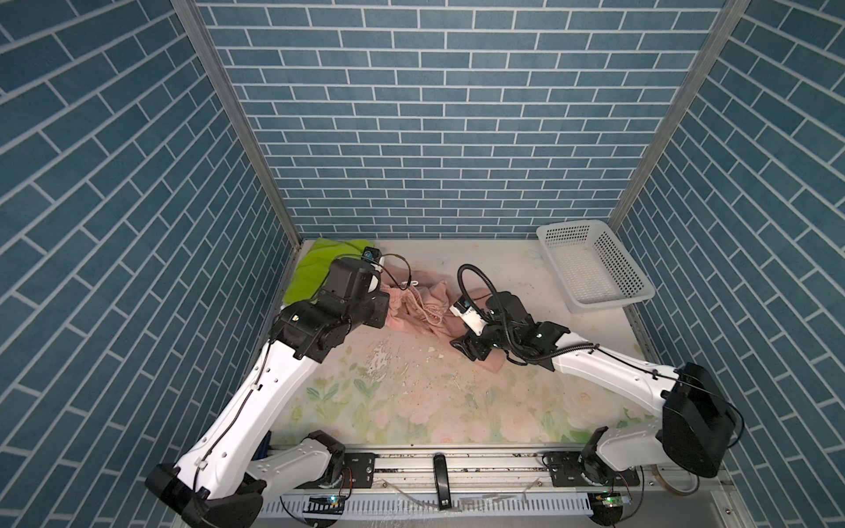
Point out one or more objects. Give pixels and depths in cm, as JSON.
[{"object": "black handle on rail", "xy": [440, 467], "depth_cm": 71.8}]
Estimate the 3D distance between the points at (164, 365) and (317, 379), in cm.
34.2
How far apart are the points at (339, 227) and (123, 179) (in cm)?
68.7
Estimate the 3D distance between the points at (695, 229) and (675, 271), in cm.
13.0
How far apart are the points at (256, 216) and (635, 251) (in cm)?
125.9
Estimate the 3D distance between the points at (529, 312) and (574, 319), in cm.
14.2
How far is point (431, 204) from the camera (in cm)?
116.4
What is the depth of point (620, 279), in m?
1.082
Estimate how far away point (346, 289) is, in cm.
49.4
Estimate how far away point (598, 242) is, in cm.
117.9
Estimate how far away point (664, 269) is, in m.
0.955
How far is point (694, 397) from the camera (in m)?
0.477
